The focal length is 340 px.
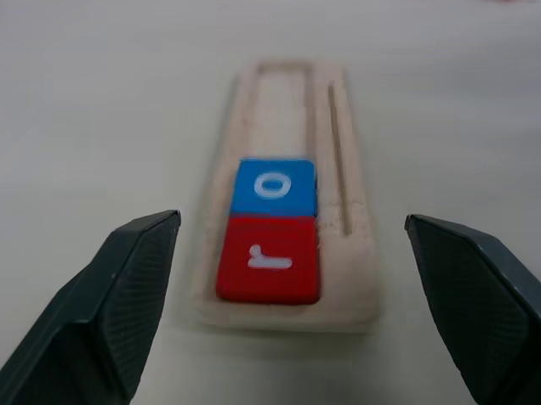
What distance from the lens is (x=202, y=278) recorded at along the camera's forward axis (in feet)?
0.38

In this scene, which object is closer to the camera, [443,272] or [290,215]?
[443,272]

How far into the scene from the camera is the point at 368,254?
0.12 meters

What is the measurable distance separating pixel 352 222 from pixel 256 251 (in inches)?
1.52

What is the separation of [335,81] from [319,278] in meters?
0.13

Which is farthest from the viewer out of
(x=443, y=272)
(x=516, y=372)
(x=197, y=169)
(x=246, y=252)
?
(x=197, y=169)

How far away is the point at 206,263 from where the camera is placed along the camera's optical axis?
11.8cm

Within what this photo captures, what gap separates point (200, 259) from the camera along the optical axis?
0.12m

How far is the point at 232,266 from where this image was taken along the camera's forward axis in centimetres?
10.9

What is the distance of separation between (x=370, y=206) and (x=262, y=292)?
0.201 ft

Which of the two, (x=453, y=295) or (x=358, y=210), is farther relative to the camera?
(x=358, y=210)

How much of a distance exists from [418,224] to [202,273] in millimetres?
71

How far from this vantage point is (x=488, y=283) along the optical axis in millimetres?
65

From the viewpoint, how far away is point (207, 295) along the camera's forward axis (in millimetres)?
110

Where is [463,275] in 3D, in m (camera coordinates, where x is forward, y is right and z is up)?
(0.073, 0.042, -0.016)

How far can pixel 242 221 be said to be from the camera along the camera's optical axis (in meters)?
0.12

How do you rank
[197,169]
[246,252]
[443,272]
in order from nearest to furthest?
1. [443,272]
2. [246,252]
3. [197,169]

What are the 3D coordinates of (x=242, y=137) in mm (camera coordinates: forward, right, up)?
(167, -14, 33)

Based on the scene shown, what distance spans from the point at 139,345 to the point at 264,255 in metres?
0.05

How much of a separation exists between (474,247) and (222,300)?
0.240 feet

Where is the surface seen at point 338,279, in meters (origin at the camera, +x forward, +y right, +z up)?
(0.110, 0.022, -0.026)

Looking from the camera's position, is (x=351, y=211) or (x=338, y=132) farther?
(x=338, y=132)

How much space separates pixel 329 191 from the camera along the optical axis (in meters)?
0.14
